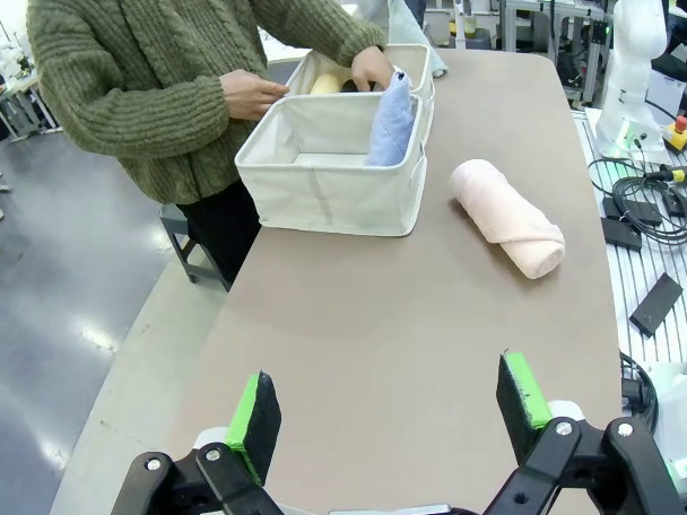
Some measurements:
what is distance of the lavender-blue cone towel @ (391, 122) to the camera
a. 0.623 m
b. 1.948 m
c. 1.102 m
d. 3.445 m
a
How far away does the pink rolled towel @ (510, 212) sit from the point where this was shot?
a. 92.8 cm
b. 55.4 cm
b
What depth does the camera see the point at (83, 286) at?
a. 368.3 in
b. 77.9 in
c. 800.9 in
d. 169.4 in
b
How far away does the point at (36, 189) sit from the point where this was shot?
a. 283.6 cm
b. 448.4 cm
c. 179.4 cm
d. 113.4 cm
a
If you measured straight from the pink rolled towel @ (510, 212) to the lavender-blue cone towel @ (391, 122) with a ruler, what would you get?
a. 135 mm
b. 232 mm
b
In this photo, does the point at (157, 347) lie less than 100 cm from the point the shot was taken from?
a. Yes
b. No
b
